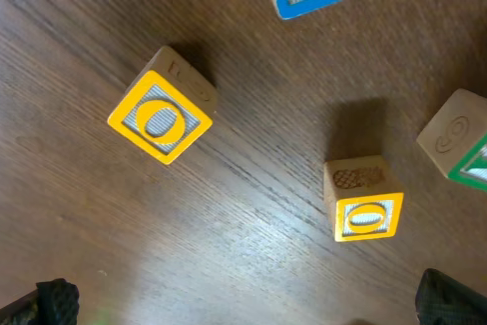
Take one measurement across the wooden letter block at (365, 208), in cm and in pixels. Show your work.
True size ~ 4.0 cm
Edges: (359, 158), (369, 238)
Apparent size = sqrt((369 - 359)**2 + (238 - 158)**2) = 81 px
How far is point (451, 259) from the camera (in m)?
0.222
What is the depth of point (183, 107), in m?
0.120
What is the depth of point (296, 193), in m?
0.186
